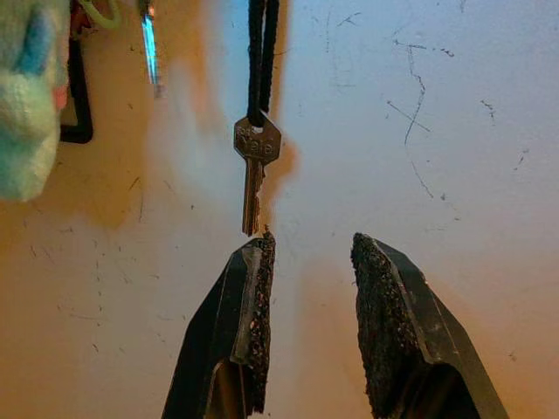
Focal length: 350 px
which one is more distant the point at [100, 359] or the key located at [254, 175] the point at [100, 359]
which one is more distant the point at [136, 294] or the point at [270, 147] the point at [136, 294]
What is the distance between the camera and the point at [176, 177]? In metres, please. 0.161 m
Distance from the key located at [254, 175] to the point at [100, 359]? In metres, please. 0.162 m
